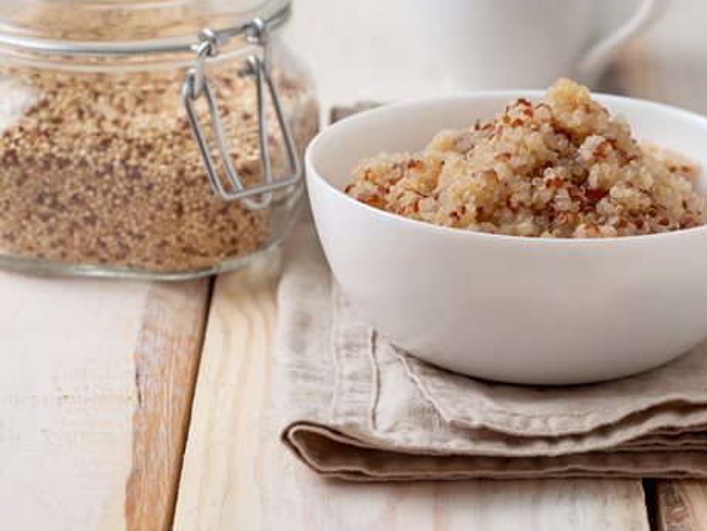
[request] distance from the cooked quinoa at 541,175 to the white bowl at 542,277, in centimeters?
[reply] The distance is about 3.9 centimeters.
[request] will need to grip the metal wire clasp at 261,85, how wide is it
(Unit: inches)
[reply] 1.2 inches
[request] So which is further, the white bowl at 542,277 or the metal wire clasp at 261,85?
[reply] The metal wire clasp is the farther one.
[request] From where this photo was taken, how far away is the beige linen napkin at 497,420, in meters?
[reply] That's 0.580 meters.
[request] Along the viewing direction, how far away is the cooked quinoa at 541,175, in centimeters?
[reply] 60.0 centimeters or so.
